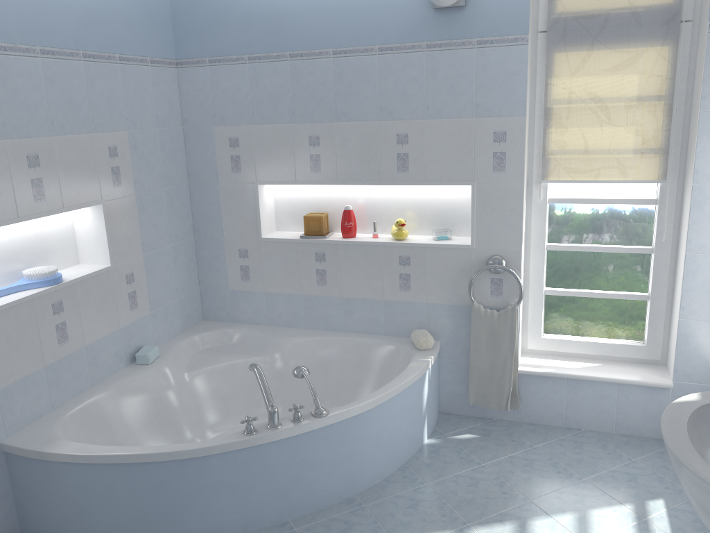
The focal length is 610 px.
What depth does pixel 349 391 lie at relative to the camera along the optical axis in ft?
11.6

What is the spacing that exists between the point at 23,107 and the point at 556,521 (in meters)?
2.87

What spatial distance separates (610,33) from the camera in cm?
298

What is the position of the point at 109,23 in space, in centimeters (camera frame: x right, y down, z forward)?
(-122, -121, 306)

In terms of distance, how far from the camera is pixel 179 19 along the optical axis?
11.5 feet

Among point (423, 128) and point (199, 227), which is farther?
point (199, 227)

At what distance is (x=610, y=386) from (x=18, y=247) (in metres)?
3.01

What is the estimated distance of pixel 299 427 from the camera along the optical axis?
2.61 meters

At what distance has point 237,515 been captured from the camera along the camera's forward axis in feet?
8.50

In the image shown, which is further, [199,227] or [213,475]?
[199,227]

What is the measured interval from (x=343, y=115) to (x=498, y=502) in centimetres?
209

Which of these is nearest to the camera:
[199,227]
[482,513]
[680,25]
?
[482,513]

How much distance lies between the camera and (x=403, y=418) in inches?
120

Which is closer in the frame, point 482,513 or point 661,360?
point 482,513

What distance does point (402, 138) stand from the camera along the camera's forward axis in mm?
3263

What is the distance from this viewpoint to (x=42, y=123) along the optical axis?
269 cm

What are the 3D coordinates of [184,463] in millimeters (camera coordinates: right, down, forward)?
(-685, 794, 2476)

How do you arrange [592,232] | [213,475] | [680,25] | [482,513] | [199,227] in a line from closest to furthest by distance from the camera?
[213,475], [482,513], [680,25], [592,232], [199,227]

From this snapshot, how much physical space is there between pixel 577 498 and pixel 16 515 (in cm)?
247

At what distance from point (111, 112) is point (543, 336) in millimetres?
2606

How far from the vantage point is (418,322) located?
3.49 m

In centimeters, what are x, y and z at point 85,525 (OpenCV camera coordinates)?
(-112, 107, 255)

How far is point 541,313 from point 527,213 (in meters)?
0.57
